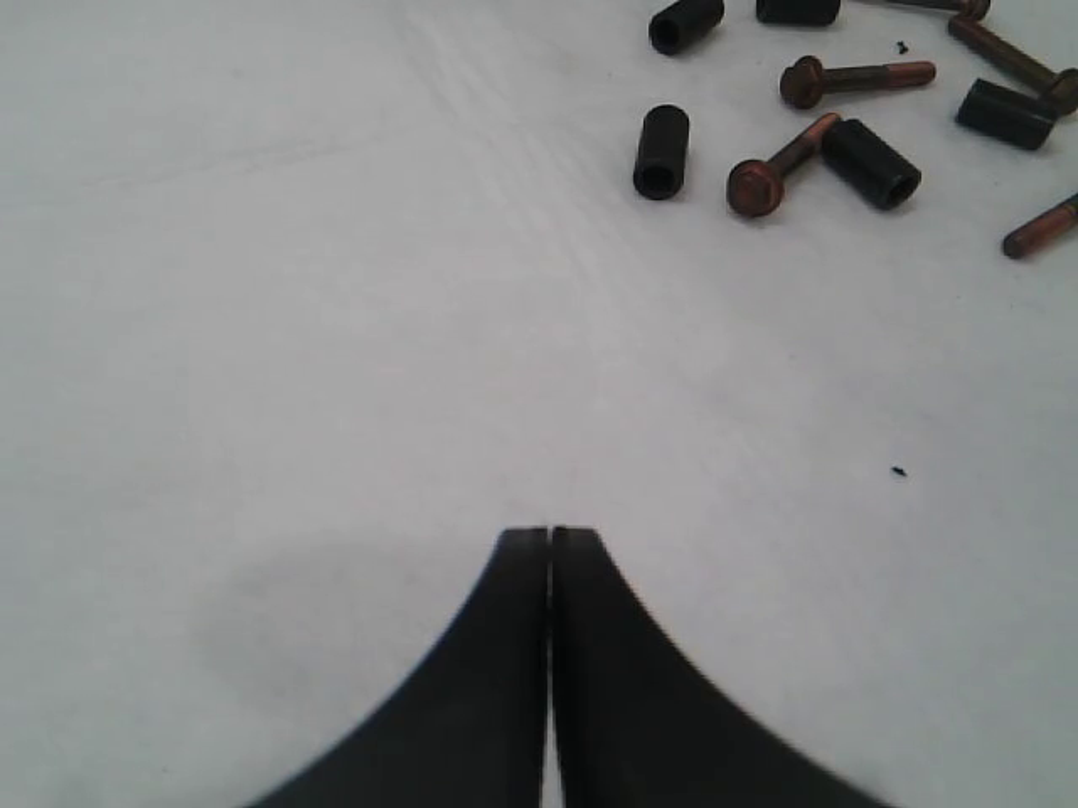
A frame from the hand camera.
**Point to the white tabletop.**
x=305, y=303

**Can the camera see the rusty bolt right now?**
Yes

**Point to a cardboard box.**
No cardboard box in view

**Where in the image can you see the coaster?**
No coaster in view

